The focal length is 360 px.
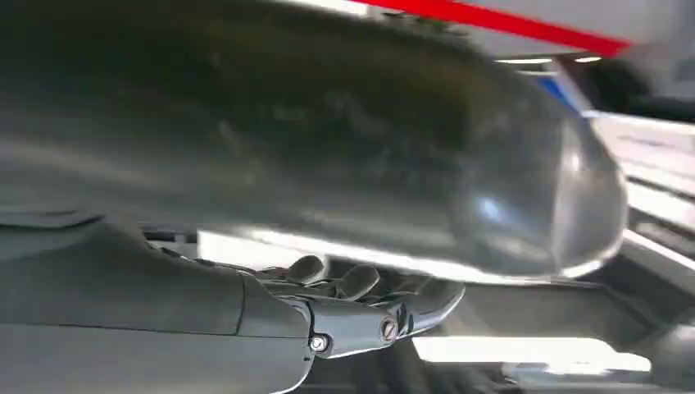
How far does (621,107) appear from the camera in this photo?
78.4 centimetres

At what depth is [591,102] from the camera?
809mm

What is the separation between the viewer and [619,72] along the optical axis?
2.867ft
